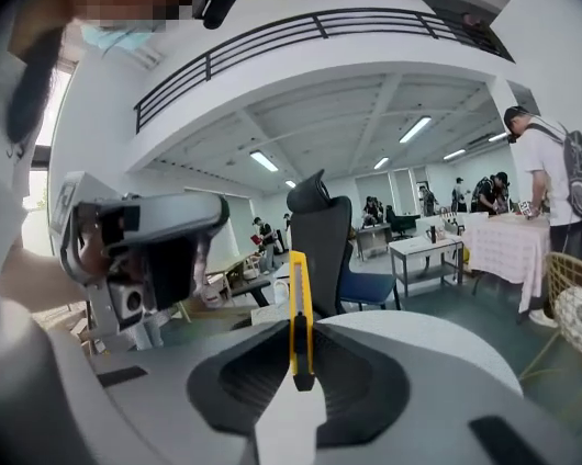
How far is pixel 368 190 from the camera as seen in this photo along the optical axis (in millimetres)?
4527

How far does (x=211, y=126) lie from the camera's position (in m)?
2.106

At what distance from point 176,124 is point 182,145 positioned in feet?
2.613

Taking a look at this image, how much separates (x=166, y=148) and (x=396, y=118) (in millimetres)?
3896

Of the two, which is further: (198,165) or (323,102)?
(198,165)

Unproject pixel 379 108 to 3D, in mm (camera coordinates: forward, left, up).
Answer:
(2062, -1330, 1999)

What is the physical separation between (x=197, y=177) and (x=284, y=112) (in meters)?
2.371

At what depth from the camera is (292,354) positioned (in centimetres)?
8.7

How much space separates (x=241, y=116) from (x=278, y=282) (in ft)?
6.928

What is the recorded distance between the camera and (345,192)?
183.88 inches

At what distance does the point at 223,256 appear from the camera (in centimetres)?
405.0

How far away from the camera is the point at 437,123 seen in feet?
8.222

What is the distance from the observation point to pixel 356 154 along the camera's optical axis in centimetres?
393.4

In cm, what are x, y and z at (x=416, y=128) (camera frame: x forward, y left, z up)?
(236.6, -232.5, 204.1)

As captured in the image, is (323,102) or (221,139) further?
(221,139)

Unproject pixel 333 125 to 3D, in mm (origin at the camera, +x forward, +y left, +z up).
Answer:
(2641, -715, 1933)

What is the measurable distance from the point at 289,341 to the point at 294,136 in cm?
337.6

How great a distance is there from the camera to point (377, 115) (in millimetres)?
2227

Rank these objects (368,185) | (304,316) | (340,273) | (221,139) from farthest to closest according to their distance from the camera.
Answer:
(368,185)
(221,139)
(340,273)
(304,316)

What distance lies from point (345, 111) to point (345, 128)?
538mm

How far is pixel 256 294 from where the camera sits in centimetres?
91.6

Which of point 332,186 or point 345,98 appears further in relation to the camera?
point 332,186

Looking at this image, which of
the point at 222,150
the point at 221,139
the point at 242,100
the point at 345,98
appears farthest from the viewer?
the point at 222,150
